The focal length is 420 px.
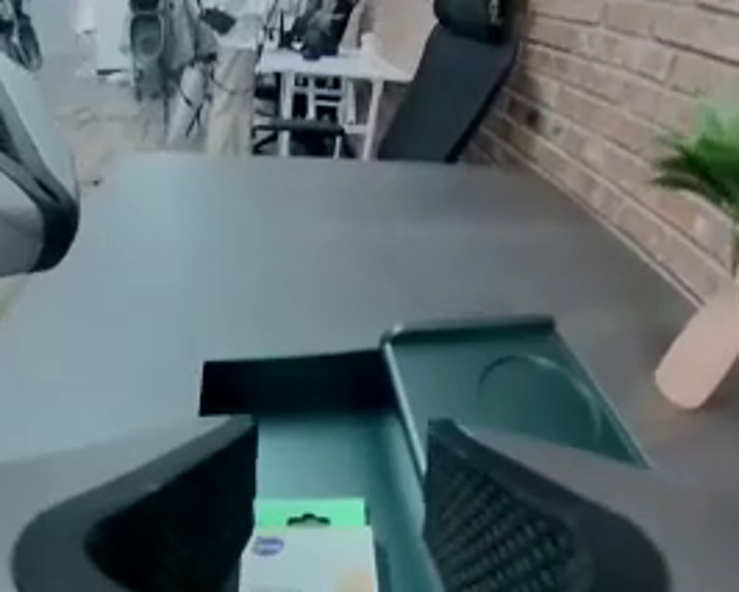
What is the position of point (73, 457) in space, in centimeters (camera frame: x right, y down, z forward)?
(-5.9, 3.5, 7.4)

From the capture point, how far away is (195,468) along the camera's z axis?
86 millimetres

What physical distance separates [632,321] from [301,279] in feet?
1.303

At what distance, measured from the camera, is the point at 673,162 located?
0.288 metres

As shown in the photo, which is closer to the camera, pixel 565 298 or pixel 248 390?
pixel 248 390

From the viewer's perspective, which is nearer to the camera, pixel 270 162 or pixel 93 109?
pixel 270 162

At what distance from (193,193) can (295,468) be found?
44.7 cm

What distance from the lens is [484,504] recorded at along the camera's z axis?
0.093 meters

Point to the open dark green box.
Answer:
(295, 390)

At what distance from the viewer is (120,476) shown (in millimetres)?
72

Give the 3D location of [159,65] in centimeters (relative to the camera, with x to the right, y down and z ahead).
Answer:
(-210.2, -223.4, 342.6)

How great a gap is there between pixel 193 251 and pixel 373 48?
5.412ft

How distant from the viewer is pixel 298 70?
1.488 metres

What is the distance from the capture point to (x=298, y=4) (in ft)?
5.375

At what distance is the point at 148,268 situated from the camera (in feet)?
1.402

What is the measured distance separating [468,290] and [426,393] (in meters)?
0.240

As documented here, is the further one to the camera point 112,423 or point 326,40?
point 326,40

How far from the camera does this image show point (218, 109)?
1769 millimetres
